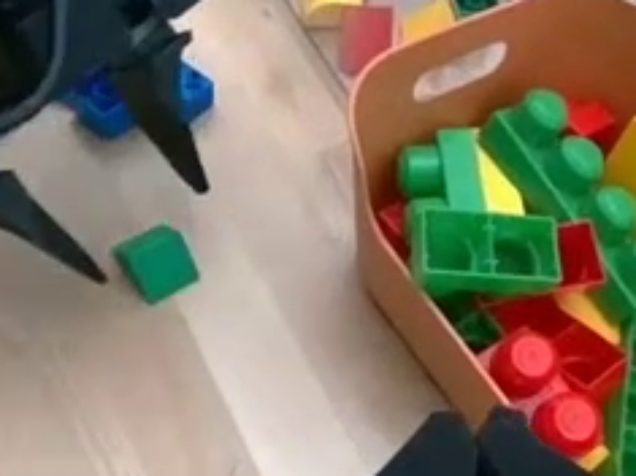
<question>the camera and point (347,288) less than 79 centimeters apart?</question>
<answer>Yep.</answer>
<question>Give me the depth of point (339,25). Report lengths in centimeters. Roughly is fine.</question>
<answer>About 56 centimeters.</answer>
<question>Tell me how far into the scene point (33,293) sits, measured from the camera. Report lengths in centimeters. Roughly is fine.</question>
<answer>About 46 centimeters.</answer>
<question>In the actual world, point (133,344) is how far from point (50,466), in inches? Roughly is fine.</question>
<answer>About 3 inches.</answer>
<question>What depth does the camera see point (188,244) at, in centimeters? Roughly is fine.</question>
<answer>About 48 centimeters.</answer>
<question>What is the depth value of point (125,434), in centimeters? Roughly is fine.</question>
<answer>About 42 centimeters.</answer>
